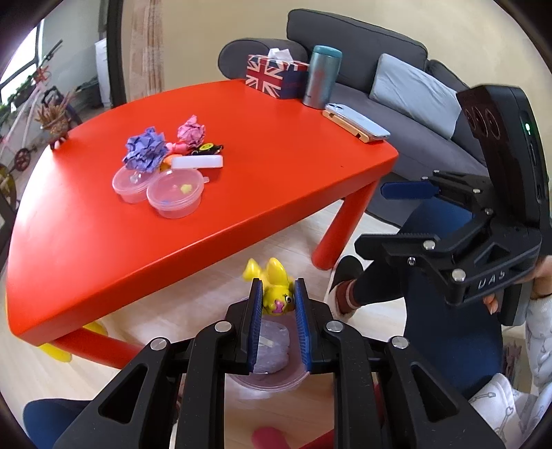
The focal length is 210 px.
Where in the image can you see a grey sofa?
[359,70]

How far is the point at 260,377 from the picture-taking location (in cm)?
47.2

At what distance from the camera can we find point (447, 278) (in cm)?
7.3

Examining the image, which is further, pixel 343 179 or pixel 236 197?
pixel 343 179

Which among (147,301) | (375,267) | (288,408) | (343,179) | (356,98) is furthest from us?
(356,98)

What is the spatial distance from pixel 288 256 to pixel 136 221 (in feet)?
1.97

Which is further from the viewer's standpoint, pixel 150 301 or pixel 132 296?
pixel 150 301

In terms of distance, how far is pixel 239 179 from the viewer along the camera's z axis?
24.0cm

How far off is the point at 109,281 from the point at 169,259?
0.212 feet

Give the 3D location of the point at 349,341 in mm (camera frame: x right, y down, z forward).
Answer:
(26, 39, 68)

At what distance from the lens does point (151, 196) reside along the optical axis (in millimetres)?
178

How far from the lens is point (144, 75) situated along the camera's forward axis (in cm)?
84.0

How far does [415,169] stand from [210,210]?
0.76m

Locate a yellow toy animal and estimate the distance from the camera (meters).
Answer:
(276,298), 0.111 meters

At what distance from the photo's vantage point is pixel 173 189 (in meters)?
0.20

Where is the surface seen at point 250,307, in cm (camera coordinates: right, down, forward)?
(-1.3, 3.3, 9.3)

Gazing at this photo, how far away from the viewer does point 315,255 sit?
0.72 m

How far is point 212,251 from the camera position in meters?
0.20

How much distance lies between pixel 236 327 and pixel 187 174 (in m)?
0.17
